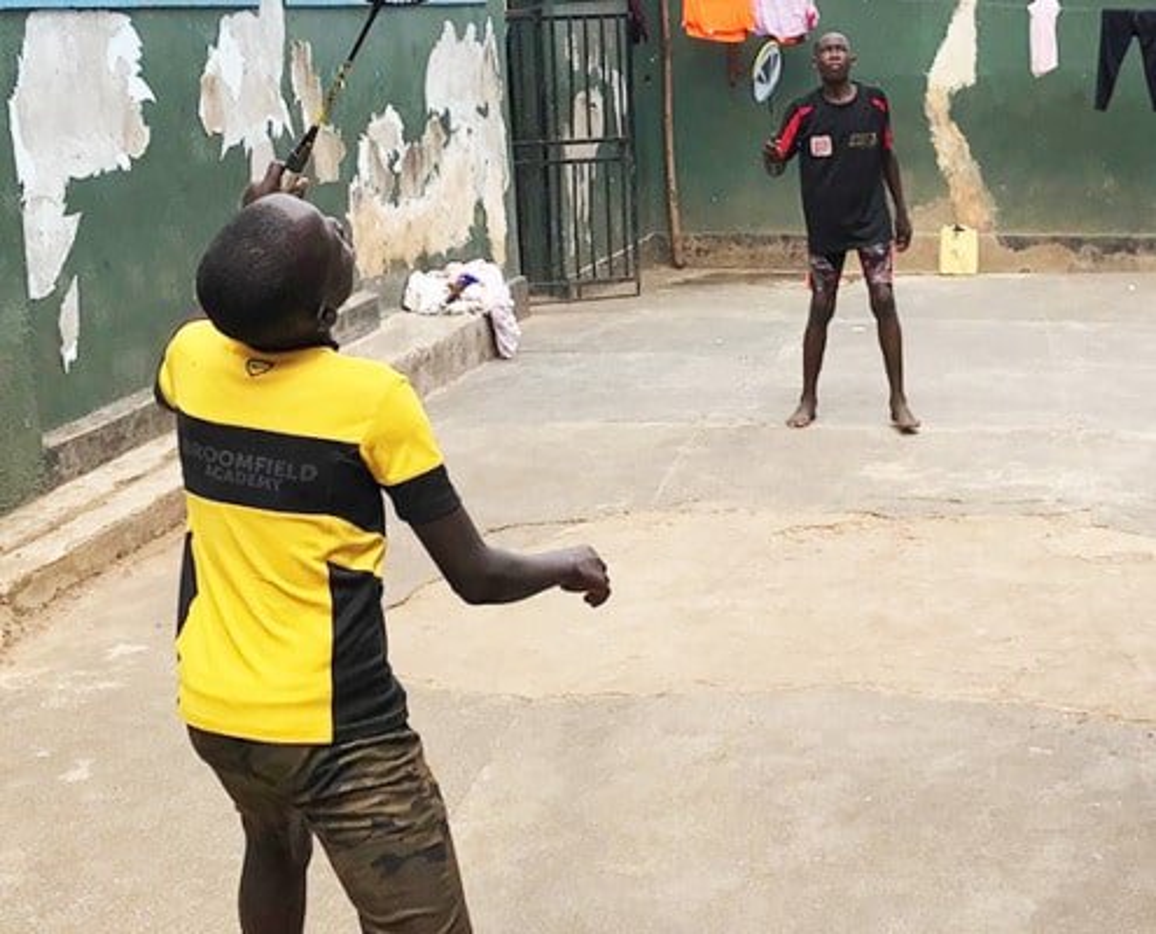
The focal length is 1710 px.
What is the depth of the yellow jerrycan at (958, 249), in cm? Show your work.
Edges: (958, 224), (958, 275)
Real size ≈ 38.5 cm
Apparent size = 275 - 224 = 51 px
Depth = focal length * real size / apparent size = 1710 * 38.5 / 51 = 1290.9 cm
